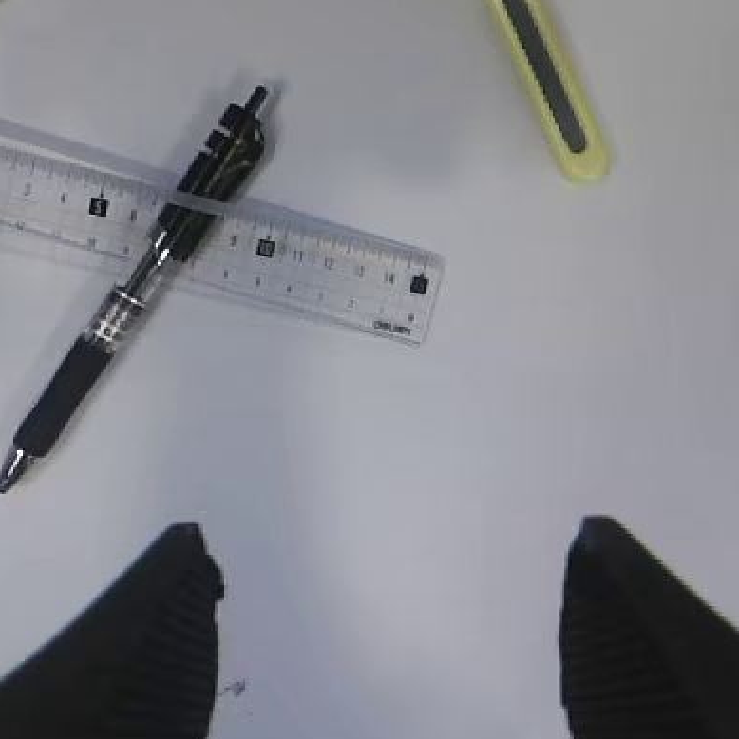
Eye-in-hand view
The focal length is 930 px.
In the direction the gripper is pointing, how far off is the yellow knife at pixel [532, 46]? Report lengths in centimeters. ~19.8cm
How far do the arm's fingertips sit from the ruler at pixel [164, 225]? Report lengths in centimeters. ~18.5cm
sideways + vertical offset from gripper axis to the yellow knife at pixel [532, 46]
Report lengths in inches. right 1.9in / up 1.6in
